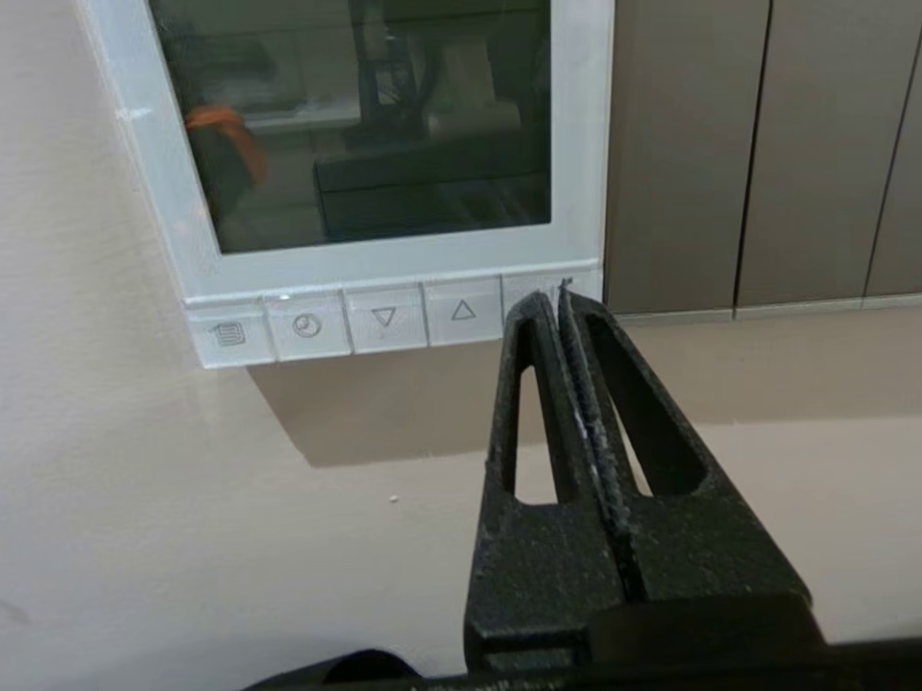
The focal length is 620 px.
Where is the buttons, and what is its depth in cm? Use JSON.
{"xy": [392, 320], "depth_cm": 12.4}
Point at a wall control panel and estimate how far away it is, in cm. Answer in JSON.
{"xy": [188, 210], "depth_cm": 11.0}
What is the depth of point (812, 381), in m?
0.162
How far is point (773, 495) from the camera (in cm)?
18.2
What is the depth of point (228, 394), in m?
0.151
